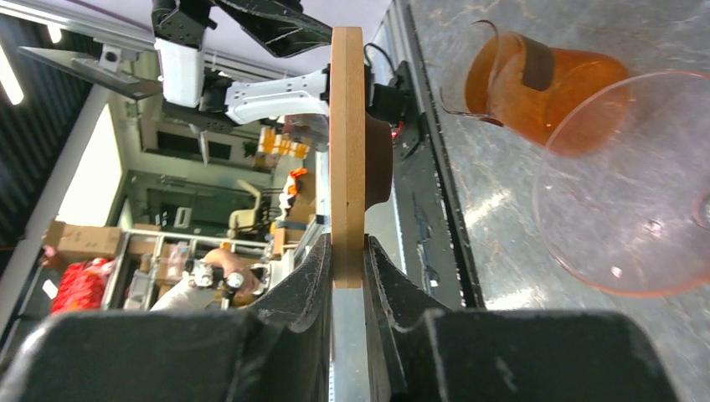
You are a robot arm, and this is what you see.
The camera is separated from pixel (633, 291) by 26.2 cm.
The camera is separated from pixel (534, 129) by 29.2 cm.
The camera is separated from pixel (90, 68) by 75.1 cm.
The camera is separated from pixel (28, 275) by 320.7 cm.
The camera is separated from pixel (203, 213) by 512.3 cm.
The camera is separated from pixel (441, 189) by 52.9 cm.
